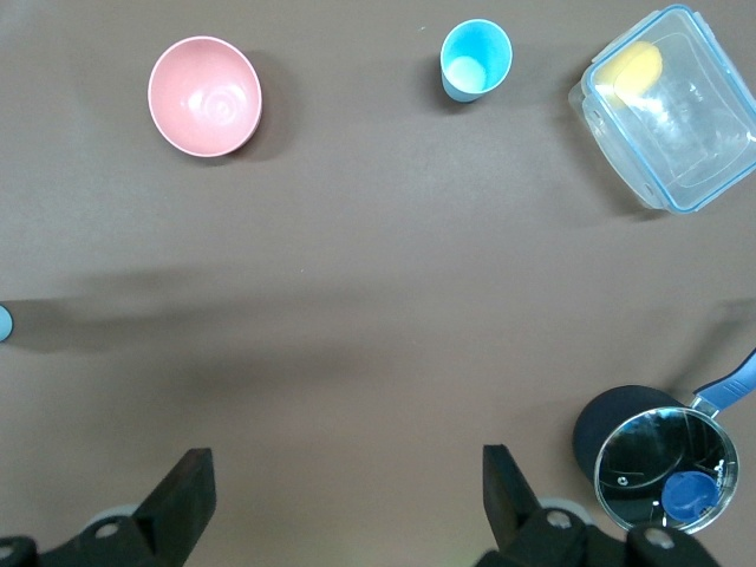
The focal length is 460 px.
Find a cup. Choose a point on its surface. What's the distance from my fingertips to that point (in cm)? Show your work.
Where the fingertips would meet: pixel (350, 451), depth ≈ 16.4 cm
Cup: pixel (476, 50), depth ≈ 54.4 cm
Ahead = object depth − fingertip depth = 54.4 − 16.4 = 38.0 cm
Right of the fingertips ≈ 12.5 cm
Down from the fingertips ≈ -34.2 cm
Straight-line distance = √(ahead² + right² + down²) = √(38.0² + 12.5² + (-34.2)²) = 52.6 cm
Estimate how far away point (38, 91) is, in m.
0.580
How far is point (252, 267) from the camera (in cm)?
60.9
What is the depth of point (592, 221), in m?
0.585
